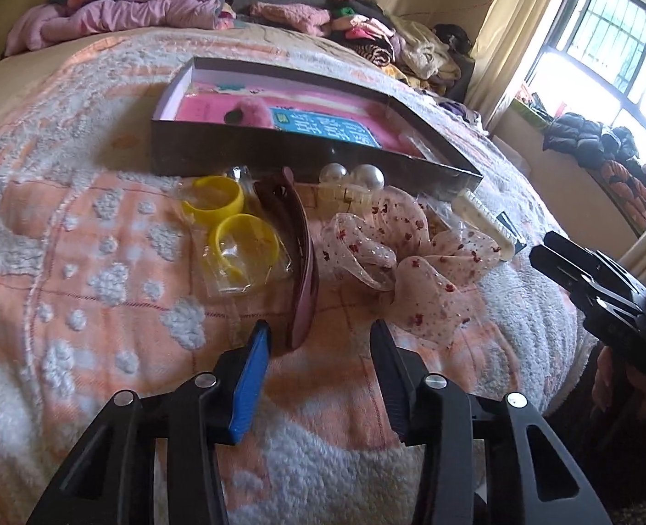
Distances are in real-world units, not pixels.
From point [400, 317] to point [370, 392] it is 4 cm.
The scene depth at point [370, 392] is 12 cm.
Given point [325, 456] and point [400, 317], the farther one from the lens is point [400, 317].
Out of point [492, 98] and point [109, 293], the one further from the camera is point [492, 98].
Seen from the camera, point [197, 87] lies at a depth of 27 cm.
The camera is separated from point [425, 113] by 57 cm.
